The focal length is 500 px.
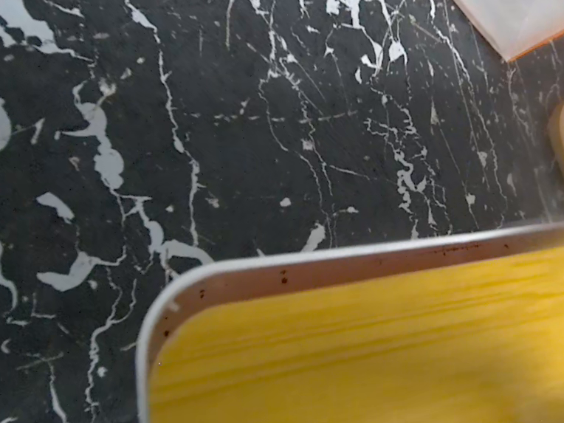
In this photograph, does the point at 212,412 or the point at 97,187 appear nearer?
the point at 212,412

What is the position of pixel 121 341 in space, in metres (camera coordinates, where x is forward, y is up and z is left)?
(0.176, -0.039, 0.049)

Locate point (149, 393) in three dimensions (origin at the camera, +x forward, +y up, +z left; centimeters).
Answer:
(8.8, -2.8, 2.0)

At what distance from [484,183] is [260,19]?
123 millimetres

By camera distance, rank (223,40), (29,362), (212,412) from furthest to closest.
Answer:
1. (223,40)
2. (29,362)
3. (212,412)

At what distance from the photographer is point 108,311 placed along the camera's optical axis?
177 mm

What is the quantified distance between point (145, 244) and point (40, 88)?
2.25 inches

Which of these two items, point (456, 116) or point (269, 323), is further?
point (456, 116)

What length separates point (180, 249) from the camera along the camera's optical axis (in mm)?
185

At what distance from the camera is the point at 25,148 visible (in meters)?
0.178

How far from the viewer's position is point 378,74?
0.711 feet

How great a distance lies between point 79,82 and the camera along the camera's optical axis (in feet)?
0.605

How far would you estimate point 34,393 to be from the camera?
0.555ft

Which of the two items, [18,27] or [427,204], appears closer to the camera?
[18,27]

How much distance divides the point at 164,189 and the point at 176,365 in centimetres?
10.5

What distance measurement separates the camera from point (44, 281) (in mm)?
174

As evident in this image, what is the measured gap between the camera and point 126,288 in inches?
7.06

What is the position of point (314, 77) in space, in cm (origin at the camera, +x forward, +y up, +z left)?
(20.8, 5.3, -1.5)

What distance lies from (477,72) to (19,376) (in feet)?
0.709

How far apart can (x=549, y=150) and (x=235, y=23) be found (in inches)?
6.64

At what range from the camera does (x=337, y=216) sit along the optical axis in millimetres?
203

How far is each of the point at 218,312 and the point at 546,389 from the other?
71mm

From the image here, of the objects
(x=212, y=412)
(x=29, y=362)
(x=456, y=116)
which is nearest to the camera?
(x=212, y=412)
